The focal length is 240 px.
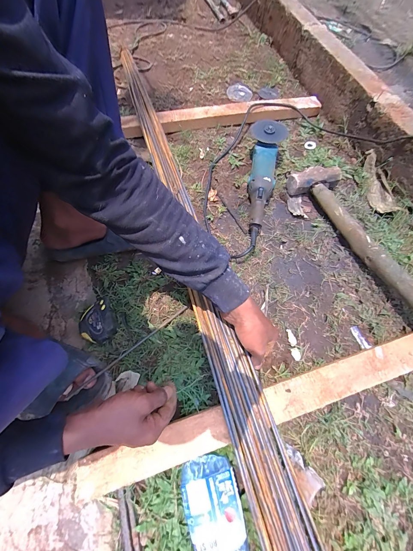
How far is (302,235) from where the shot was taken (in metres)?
0.57

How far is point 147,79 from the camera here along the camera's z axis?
0.86 metres

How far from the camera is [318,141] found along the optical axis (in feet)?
2.44

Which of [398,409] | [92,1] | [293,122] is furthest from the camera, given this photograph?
[293,122]

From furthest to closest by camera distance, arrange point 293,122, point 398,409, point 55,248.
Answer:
point 293,122, point 55,248, point 398,409

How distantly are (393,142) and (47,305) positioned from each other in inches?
35.24

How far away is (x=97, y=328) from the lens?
0.45 m

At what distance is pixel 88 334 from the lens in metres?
0.44

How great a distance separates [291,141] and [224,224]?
1.253ft

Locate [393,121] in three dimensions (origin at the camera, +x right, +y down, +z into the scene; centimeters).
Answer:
(47.6, -39.1, 60.9)

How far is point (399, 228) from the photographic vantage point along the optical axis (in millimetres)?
583

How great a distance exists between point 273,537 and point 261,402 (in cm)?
15.3

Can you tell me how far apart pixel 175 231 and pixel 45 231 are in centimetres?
33.1

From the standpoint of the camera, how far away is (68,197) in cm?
27.0

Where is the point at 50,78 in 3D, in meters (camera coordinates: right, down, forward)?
(-0.120, -0.152, 0.185)

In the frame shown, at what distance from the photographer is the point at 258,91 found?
2.785 ft

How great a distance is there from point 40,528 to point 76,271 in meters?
0.42

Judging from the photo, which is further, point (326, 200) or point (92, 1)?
point (326, 200)

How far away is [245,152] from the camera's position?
0.70 m

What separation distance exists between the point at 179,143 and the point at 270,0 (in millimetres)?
731

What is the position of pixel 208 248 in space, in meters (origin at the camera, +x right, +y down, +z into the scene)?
(0.003, -0.037, 0.328)

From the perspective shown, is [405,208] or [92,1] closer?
[92,1]
